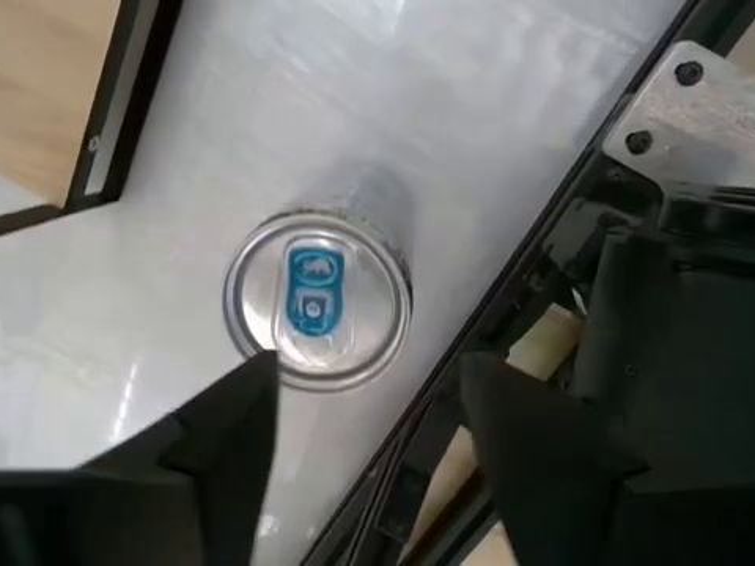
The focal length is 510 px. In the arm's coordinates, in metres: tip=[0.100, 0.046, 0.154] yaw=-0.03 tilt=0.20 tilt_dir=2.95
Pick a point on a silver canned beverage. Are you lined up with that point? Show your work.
Silver canned beverage: at (318, 283)
Where the gripper would land: (387, 324)
Offset right in the picture ~ -0.018 m
Offset up in the picture ~ 0.010 m
Picture right, in the arm's axes = (cos(yaw), sin(yaw)) = (cos(-0.03), sin(-0.03)) = (1.000, -0.030)
Picture up, in the arm's axes = (-sin(yaw), cos(yaw)) = (0.030, 1.000)
Move = offset right * picture right + offset up * picture up = -0.018 * (1.000, -0.030) + 0.010 * (0.030, 1.000) = (-0.018, 0.011) m
Target = tip + move = (0.100, 0.046) + (-0.018, 0.011) = (0.082, 0.057) m
Length of the move = sqrt((-0.018)**2 + 0.011**2) = 0.021 m
Lined up (within 0.02 m)? 0.021 >= 0.02, so no
